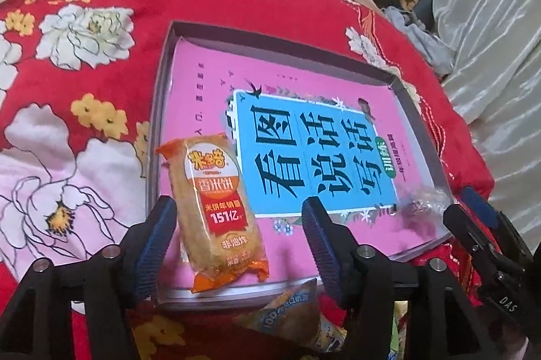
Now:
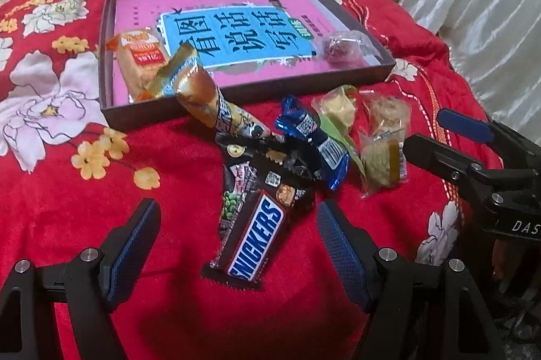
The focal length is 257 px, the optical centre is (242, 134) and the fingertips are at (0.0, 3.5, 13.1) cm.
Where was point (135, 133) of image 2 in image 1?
[194, 322]
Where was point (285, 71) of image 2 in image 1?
[364, 233]
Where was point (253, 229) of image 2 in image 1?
out of view
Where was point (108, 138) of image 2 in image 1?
[158, 328]
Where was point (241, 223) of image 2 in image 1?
out of view
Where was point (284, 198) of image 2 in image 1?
out of view
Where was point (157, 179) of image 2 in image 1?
out of view
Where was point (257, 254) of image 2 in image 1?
out of view
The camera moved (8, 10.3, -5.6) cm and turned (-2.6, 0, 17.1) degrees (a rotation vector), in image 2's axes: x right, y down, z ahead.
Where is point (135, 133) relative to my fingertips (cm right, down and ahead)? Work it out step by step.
In image 1: (194, 322)
Lens distortion: too large to triangulate
Depth by eye ≈ 17.4 cm
Right of the camera ≈ -7.6 cm
Down from the camera ≈ -0.1 cm
Offset = (right, down, depth) - fingertips = (-7.6, -0.1, 17.4) - (0.0, 3.5, 13.1) = (-7.6, -3.6, 4.3) cm
Between the fingers? no
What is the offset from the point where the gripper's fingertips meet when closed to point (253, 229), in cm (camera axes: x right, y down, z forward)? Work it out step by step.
In image 1: out of view, so can't triangulate
Depth by eye ≈ 14.0 cm
Right of the camera ≈ 0.7 cm
Down from the camera ≈ 5.4 cm
Offset = (right, down, depth) - fingertips = (0.7, 5.4, 14.0) - (0.0, 3.5, 13.1) = (0.7, 1.9, 0.9) cm
Between the fingers? no
